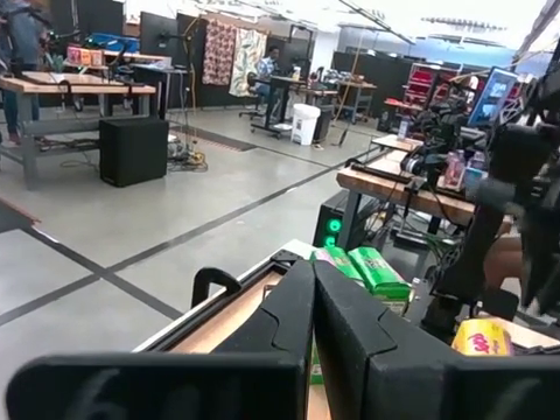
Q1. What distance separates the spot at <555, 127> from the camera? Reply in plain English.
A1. From where the picture was taken, the spot at <555, 127> is about 0.51 m away.

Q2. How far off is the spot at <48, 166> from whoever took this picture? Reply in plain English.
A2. The scene depth at the spot at <48, 166> is 3.85 m.

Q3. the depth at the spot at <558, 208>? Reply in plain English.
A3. The spot at <558, 208> is at a depth of 0.33 m.

